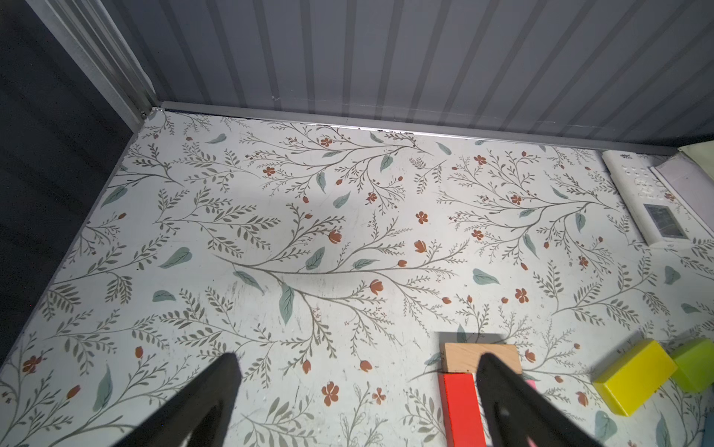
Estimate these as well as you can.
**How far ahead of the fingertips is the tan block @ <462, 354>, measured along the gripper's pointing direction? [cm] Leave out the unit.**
10.1

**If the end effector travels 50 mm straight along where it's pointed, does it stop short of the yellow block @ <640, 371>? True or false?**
True

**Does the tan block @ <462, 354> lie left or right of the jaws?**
right

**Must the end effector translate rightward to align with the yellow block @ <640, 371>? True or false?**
True

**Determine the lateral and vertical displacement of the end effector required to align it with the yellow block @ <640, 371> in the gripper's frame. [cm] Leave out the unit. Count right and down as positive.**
(28.8, 15.2)

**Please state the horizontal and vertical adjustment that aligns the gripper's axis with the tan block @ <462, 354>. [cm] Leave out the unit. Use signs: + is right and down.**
(10.3, 13.0)

